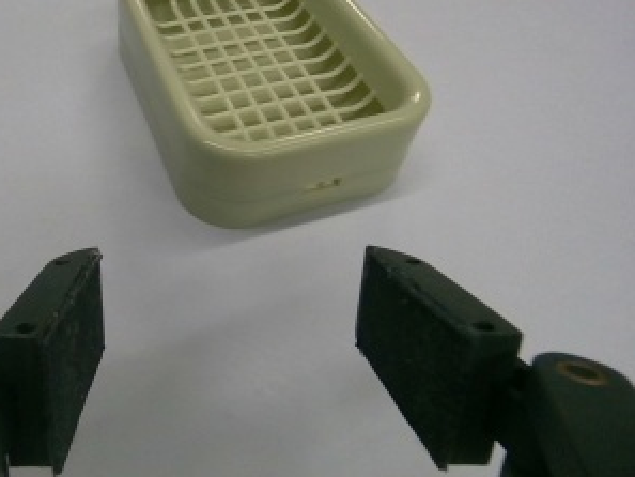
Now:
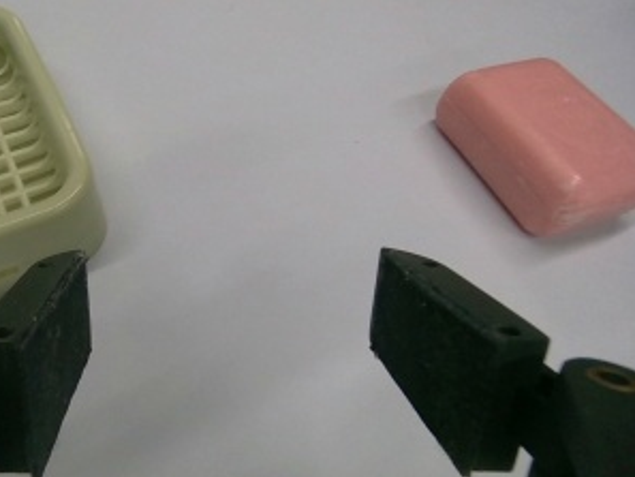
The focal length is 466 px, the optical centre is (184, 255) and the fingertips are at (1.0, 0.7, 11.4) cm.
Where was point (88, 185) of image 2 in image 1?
[425, 104]
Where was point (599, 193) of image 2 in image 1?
out of view
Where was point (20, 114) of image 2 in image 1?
[311, 43]
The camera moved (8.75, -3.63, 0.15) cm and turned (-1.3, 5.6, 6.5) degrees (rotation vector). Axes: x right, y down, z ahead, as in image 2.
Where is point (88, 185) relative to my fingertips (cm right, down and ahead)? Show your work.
Match in image 1: (425, 104)
Lens distortion: small
Without the rotation = (425, 104) rotated by (1.3, -5.6, -6.5) degrees = (353, 76)
Shift in x = 353 - 88 = 265 px
Pixels from centre = 353 - 184 = 169 px
Depth = (focal length * move right - pixels from centre * move ahead) / shift = (466 * 8.75 - 169 * 0.15) / 265 = (4077.5 - 25.35) / 265 = 4052.15 / 265 = 15.3 cm
Right of the camera = (x - centre x) * depth / focal length = (88 - 184) * 15.3 / 466 = -3.2 cm
Down from the camera = (y - centre y) * depth / focal length = (185 - 255) * 15.3 / 466 = -2.3 cm
From the fingertips = (right, down, depth) - fingertips = (-3.2, -2.3, 15.3) - (1.0, 0.7, 11.4) = (-4.2, -3.0, 3.9) cm
Would closing now pinch that exact spot? no
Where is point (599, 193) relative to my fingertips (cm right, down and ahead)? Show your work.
Match in image 1: out of view, so can't triangulate
Depth by eye: about 16.8 cm
Right of the camera: about 15.2 cm
Down from the camera: about -2.2 cm
From the fingertips = (right, down, depth) - fingertips = (15.2, -2.2, 16.8) - (1.0, 0.7, 11.4) = (14.2, -2.9, 5.4) cm
Would closing now pinch that exact spot? no
